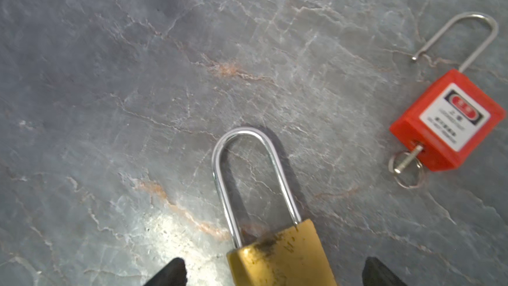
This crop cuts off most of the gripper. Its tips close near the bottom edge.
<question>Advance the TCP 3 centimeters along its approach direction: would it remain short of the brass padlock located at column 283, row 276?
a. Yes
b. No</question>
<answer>b. No</answer>
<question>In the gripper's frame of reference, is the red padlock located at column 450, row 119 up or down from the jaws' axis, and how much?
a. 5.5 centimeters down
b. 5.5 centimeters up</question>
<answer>b. 5.5 centimeters up</answer>
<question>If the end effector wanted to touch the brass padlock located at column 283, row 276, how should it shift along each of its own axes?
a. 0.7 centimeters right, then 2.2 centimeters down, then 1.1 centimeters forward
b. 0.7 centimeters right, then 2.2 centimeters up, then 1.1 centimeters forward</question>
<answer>a. 0.7 centimeters right, then 2.2 centimeters down, then 1.1 centimeters forward</answer>
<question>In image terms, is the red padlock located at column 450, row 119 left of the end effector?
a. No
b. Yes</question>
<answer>a. No</answer>
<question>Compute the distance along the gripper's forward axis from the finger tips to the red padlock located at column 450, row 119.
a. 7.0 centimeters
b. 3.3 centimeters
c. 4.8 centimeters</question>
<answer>c. 4.8 centimeters</answer>
